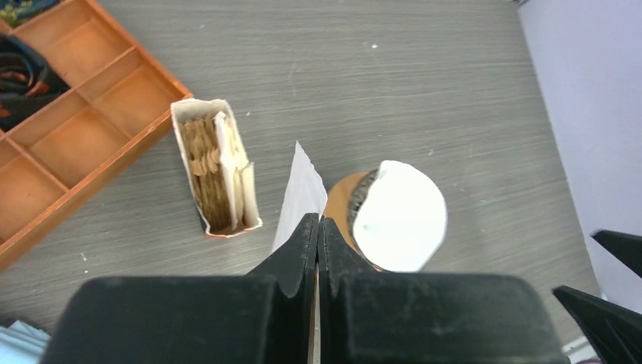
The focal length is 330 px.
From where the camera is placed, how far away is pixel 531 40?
0.747m

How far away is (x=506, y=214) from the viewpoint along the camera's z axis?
2.007 feet

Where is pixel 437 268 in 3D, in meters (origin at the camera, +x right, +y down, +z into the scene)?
(0.192, 0.139, 0.540)

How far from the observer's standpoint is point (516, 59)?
69.8 cm

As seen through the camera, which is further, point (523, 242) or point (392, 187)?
point (523, 242)

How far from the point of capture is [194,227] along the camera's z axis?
1.400 ft

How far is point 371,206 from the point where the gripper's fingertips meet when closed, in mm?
171

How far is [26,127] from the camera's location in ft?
1.142

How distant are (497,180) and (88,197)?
0.654m

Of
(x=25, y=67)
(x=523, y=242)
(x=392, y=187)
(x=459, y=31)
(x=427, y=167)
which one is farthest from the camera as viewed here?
(x=459, y=31)

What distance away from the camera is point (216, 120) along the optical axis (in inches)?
12.21

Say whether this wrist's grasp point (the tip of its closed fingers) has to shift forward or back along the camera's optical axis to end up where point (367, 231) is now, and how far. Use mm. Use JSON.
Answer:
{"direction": "forward", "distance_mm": 161}

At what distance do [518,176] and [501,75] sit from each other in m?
0.213

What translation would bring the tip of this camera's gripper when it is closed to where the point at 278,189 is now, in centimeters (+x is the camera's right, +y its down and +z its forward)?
(-5.8, -0.9, 32.4)

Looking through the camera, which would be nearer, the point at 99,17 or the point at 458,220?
the point at 99,17

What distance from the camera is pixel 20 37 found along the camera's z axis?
36.1cm

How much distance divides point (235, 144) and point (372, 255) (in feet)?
0.563

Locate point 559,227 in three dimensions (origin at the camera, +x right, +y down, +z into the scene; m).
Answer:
(0.482, 0.088, 0.653)

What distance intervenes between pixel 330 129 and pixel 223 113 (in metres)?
0.236

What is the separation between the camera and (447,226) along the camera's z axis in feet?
1.841

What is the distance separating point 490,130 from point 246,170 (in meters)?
0.519

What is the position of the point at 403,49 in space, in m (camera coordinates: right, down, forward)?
(0.150, -0.246, 0.597)

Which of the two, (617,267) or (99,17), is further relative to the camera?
(617,267)

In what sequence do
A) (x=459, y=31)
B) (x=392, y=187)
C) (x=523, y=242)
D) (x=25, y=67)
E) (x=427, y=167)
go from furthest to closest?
(x=459, y=31)
(x=523, y=242)
(x=427, y=167)
(x=25, y=67)
(x=392, y=187)

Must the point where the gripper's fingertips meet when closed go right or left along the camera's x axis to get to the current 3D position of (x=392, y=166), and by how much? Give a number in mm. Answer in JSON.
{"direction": "right", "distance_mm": 75}

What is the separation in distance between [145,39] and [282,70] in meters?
0.194

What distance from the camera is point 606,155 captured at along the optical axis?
65.2 cm
